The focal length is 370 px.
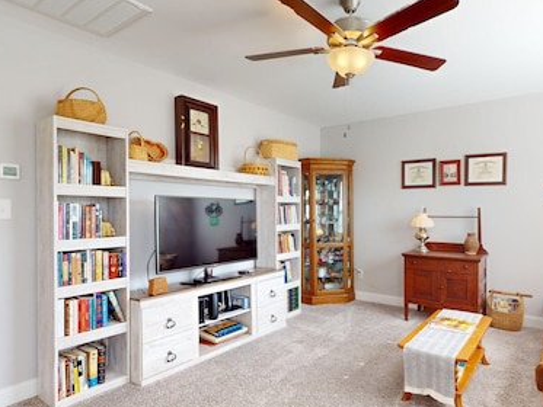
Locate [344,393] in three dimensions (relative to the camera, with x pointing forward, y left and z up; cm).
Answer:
(238, -50, -128)

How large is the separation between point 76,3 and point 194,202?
5.11 feet

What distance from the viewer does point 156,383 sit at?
277 cm

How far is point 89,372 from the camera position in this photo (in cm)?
266

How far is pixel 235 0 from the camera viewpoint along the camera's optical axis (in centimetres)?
219

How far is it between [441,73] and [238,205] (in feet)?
7.46

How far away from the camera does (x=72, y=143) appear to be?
2923 mm

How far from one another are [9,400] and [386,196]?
3.99 metres

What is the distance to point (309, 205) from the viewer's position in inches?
185

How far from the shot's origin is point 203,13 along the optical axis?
93.3 inches

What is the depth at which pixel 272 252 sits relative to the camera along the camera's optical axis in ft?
13.2

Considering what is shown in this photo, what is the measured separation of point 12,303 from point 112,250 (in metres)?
0.63

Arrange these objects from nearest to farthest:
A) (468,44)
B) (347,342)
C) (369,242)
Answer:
(468,44)
(347,342)
(369,242)

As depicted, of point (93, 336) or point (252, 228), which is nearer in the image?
point (93, 336)

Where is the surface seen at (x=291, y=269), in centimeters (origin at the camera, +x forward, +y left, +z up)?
(443, -28, -81)

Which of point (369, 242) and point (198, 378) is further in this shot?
point (369, 242)

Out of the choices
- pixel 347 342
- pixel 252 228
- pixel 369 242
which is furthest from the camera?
pixel 369 242

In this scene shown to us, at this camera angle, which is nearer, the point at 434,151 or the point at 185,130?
the point at 185,130

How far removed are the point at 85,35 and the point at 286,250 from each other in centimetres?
267

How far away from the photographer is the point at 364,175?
484cm

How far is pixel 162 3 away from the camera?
2.30m

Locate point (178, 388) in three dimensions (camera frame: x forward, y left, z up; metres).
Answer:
(2.65, 0.62, -1.29)

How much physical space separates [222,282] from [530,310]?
126 inches
